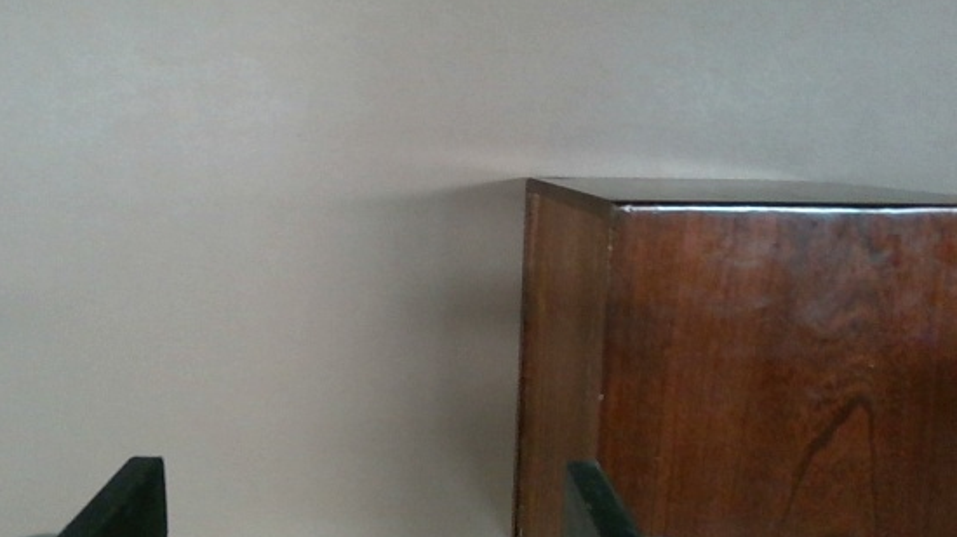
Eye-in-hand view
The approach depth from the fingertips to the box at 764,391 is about 227 mm.
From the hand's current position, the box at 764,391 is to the right.
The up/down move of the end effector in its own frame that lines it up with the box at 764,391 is 46 mm down.
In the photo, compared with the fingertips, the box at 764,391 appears higher.
